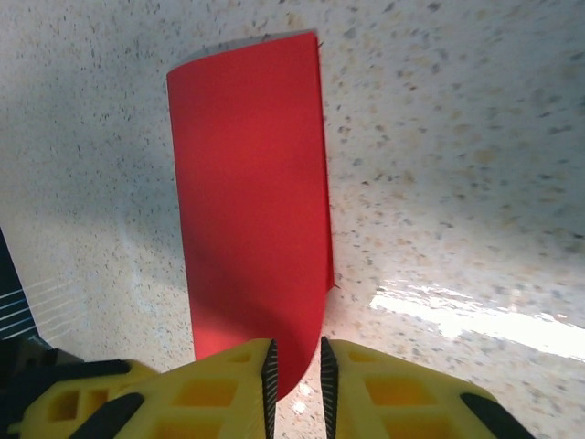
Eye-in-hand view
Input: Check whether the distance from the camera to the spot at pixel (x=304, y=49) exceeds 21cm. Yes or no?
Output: No.
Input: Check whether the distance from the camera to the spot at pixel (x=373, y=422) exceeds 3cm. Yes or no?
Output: Yes.
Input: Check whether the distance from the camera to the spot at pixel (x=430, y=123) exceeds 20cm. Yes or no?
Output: No.
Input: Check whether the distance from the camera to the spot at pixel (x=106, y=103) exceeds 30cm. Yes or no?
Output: No.
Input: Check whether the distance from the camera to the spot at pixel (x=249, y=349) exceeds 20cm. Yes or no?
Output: No.
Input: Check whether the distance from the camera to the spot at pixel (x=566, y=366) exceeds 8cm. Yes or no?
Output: Yes.
